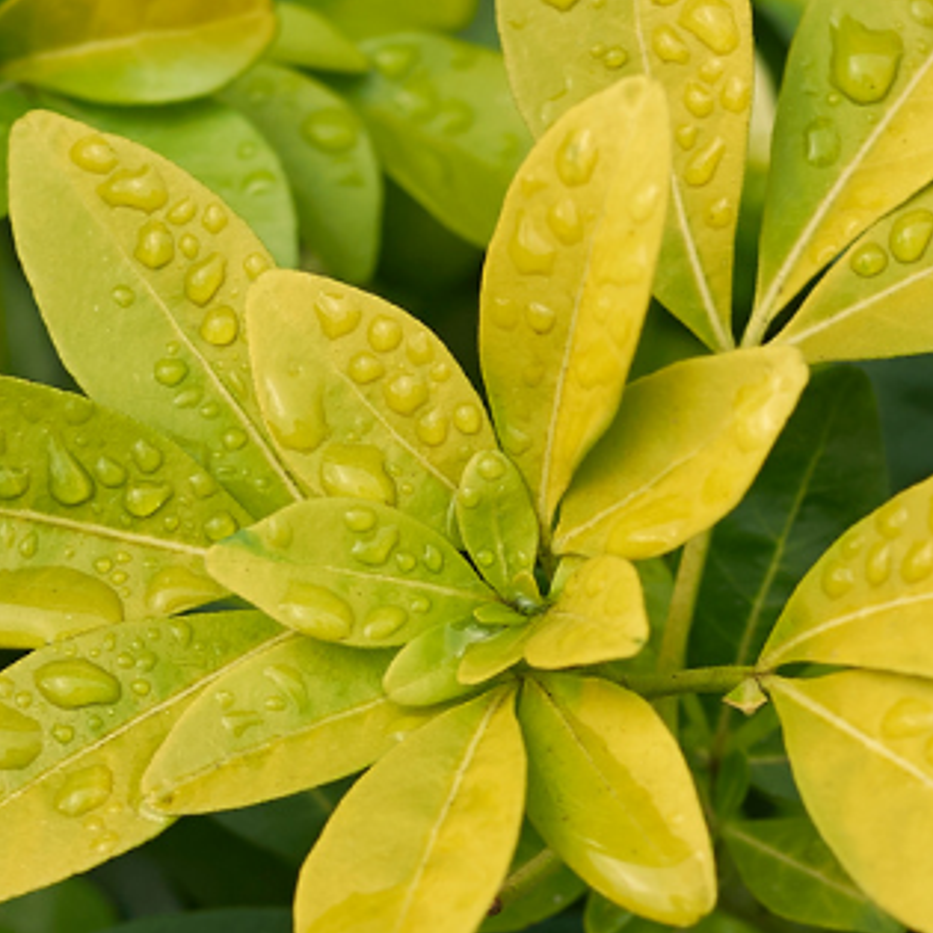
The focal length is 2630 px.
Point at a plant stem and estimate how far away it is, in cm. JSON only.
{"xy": [685, 602], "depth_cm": 20.2}
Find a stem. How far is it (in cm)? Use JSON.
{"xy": [679, 679], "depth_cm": 19.5}
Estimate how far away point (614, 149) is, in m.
0.18
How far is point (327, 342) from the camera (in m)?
0.19
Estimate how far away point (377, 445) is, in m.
0.19
